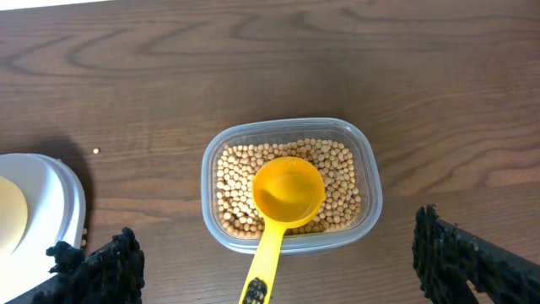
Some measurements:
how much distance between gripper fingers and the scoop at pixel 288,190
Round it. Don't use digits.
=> sixteen centimetres
